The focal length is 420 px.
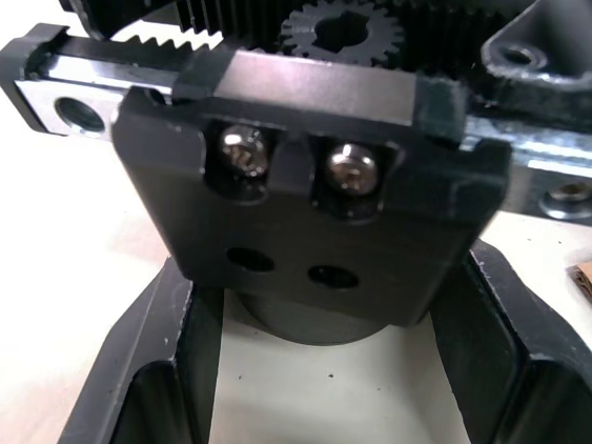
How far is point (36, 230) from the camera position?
10.7 centimetres

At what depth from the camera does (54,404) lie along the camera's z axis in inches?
3.35

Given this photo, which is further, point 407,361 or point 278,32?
point 407,361

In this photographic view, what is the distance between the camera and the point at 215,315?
0.076 m

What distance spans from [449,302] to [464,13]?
4.7cm

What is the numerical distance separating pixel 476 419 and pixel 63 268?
0.095 meters

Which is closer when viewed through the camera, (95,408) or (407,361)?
(95,408)

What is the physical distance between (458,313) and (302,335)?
0.101 feet

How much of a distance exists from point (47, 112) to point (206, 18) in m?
0.027

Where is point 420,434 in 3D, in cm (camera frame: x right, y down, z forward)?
(2.4, 4.2, 8.2)

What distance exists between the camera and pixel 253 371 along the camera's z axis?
0.290 feet

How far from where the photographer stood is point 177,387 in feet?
0.196

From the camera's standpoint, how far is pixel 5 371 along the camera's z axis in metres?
0.089

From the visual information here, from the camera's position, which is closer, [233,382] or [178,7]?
[178,7]

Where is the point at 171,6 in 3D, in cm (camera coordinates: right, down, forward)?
(-1.9, -3.3, 6.2)

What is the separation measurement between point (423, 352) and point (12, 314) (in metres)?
0.095

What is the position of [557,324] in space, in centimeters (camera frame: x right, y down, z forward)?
(3.9, 1.5, 6.1)

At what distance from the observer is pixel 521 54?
0.047 meters

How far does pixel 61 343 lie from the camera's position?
0.092 metres

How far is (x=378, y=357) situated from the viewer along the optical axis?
9.0 centimetres
